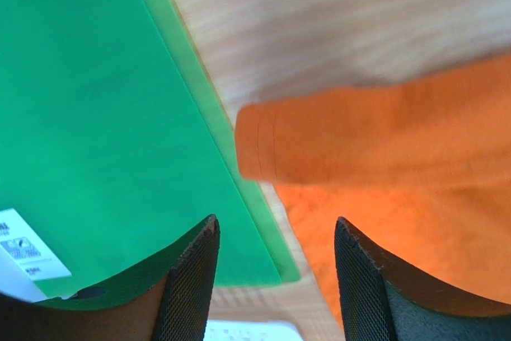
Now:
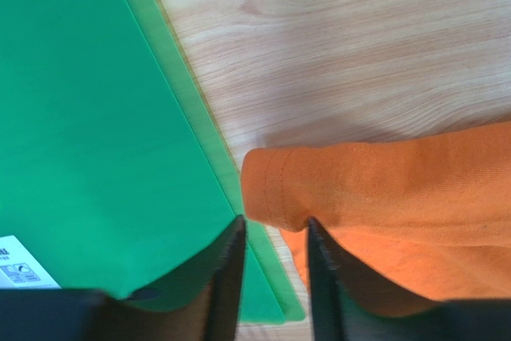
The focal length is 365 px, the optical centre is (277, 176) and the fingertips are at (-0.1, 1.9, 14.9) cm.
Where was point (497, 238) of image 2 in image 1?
[481, 177]
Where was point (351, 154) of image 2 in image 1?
[339, 101]
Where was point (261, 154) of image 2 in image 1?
[253, 109]
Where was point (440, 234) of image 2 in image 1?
[427, 176]
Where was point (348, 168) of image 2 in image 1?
[337, 116]
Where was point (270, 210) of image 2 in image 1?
[264, 167]
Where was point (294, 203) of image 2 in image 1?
[286, 157]
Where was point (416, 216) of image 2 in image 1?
[402, 157]
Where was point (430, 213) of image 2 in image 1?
[416, 152]
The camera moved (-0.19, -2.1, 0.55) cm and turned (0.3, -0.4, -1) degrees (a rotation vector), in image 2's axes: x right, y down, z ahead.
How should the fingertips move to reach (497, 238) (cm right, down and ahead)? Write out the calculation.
Match in image 1: (481, 177)
Lens distortion: small
Without the rotation = (481, 177) rotated by (-0.3, 0.4, 1) degrees = (484, 183)
Disparity in y = 183 - 238 = -55 px
Pixels from centre = 183 - 176 = 7 px
Depth = (focal length * move down - pixels from centre * move ahead) / disparity = (365 * (-2.1) - 7 * 0.55) / (-55) = (-766.5 - 3.85) / (-55) = -770.35 / (-55) = 14.0 cm
Right of the camera = (x - centre x) * depth / focal length = (497 - 277) * 14.0 / 365 = 8.4 cm
Down from the camera = (y - centre y) * depth / focal length = (238 - 176) * 14.0 / 365 = 2.4 cm
Offset = (right, down, depth) - fingertips = (8.4, 2.4, 14.0) - (-0.1, 1.9, 14.9) = (8.5, 0.5, -0.9) cm
Between the fingers? no
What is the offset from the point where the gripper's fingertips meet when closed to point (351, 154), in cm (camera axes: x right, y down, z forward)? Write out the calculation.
Match in image 1: (339, 101)
Lens distortion: small
Without the rotation = (339, 101) rotated by (-0.3, 0.4, 1) degrees = (343, 104)
Disparity in y = 104 - 154 = -50 px
Pixels from centre = 104 - 176 = -72 px
Depth = (focal length * move down - pixels from centre * move ahead) / disparity = (365 * (-2.1) - (-72) * 0.55) / (-50) = (-766.5 - (-39.6)) / (-50) = -726.9 / (-50) = 14.5 cm
Right of the camera = (x - centre x) * depth / focal length = (351 - 277) * 14.5 / 365 = 2.9 cm
Down from the camera = (y - centre y) * depth / focal length = (154 - 176) * 14.5 / 365 = -0.9 cm
Offset = (right, down, depth) - fingertips = (2.9, -0.9, 14.5) - (-0.1, 1.9, 14.9) = (3.0, -2.8, -0.4) cm
Between the fingers? no
